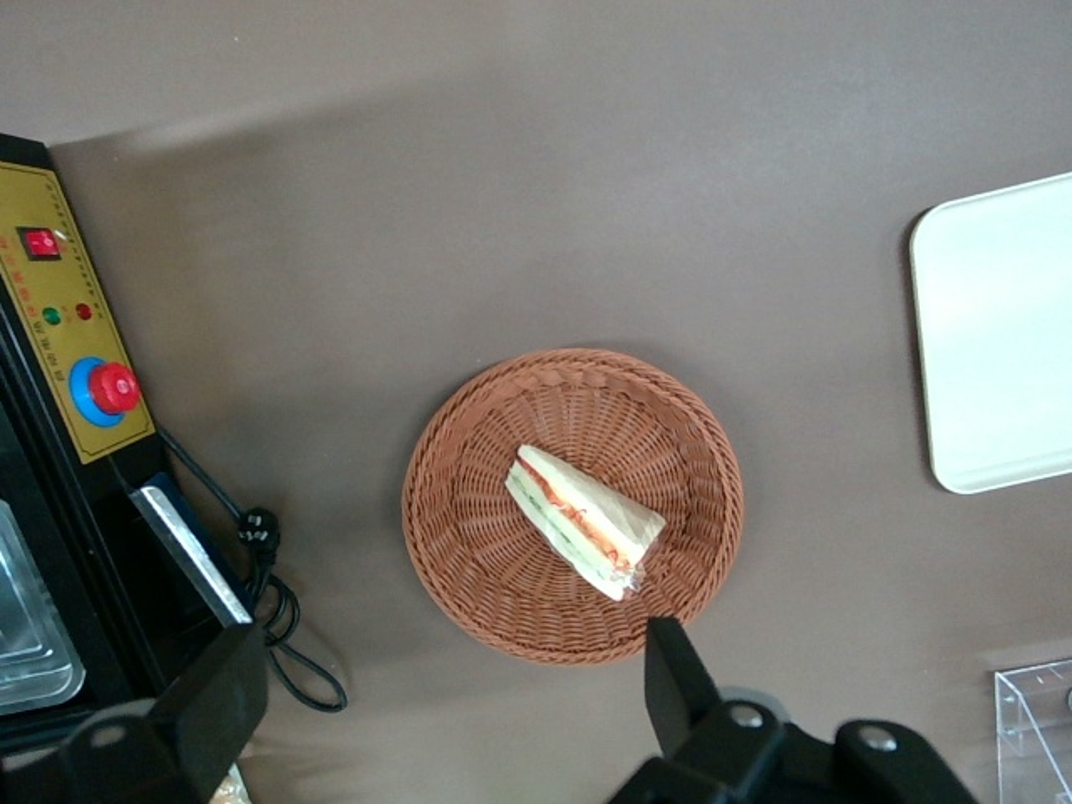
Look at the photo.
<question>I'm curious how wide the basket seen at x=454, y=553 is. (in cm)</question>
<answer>I'd put it at 29.6cm.</answer>
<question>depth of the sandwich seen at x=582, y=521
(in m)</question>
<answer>Close to 0.528m.</answer>
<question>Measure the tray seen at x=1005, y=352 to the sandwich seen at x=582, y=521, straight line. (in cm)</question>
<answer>Just about 40.8cm.</answer>
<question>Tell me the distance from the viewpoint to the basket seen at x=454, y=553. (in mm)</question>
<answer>Somewhere near 598mm.</answer>
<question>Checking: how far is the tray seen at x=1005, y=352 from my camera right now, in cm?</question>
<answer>About 57.3cm from the camera.</answer>
